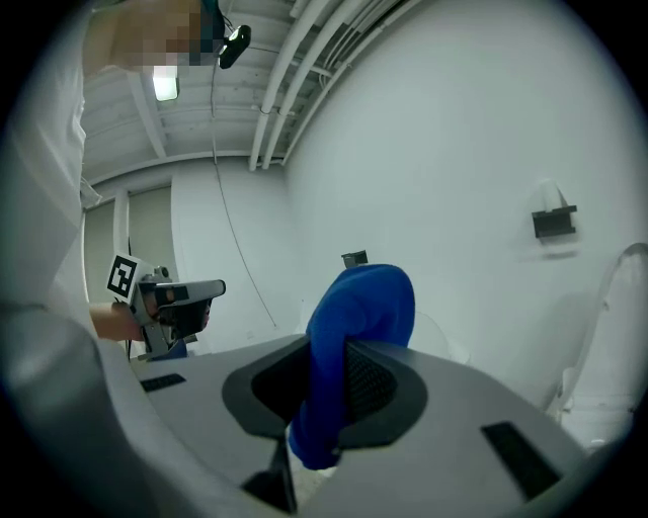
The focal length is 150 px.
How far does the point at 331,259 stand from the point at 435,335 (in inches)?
43.17

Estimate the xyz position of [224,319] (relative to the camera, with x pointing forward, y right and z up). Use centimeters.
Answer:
(148.9, -117.7, -70.0)

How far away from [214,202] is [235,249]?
0.624 m

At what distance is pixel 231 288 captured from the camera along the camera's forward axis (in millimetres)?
1559

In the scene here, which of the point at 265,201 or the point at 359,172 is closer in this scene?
the point at 359,172

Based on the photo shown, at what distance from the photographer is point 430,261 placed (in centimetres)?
70.5

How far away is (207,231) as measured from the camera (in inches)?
57.19

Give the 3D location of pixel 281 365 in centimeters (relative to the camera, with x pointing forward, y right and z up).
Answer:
(6.6, -2.3, -5.5)

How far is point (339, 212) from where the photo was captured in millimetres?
1221

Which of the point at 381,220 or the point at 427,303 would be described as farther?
the point at 381,220

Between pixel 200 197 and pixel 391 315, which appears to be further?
pixel 200 197

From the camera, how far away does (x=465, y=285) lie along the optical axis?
0.569 metres

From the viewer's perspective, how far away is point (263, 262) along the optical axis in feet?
5.800

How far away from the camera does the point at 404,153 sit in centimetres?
67.4

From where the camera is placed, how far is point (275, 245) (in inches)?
73.05

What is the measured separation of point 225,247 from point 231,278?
367 mm

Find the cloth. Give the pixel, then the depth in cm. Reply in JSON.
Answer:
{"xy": [329, 339], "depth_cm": 9.3}

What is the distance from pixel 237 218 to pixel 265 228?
14.35 inches
